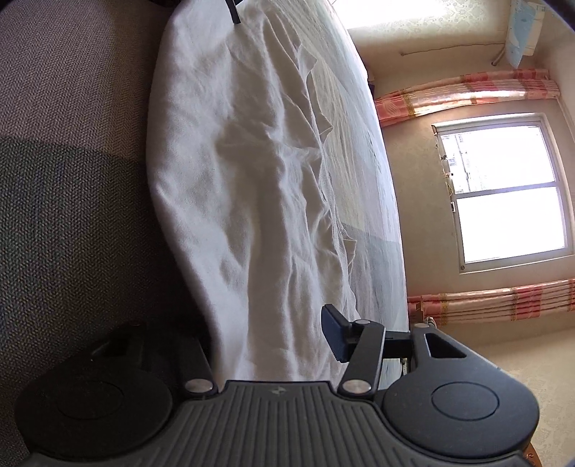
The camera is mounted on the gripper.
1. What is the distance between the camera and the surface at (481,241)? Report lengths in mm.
Approximately 1942 mm.
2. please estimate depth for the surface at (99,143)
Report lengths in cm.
Approximately 9 cm.
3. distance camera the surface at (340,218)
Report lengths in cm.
Maybe 35 cm.
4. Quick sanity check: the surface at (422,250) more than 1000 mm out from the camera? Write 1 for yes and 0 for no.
1
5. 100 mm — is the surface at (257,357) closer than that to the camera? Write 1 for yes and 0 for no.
0
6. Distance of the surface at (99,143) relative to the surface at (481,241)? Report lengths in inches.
Around 106 in, point to point.
